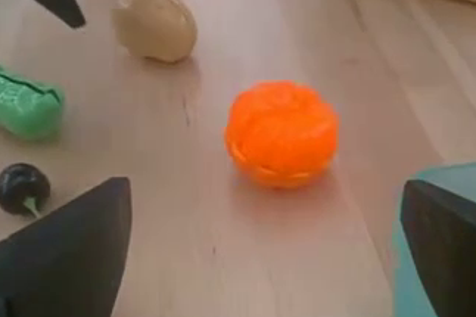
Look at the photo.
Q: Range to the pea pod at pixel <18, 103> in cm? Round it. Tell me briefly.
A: The pea pod at pixel <18, 103> sits about 25 cm away.
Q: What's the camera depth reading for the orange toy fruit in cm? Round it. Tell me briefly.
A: I'd say 21 cm.
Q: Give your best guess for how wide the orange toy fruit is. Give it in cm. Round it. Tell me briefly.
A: Just about 5 cm.
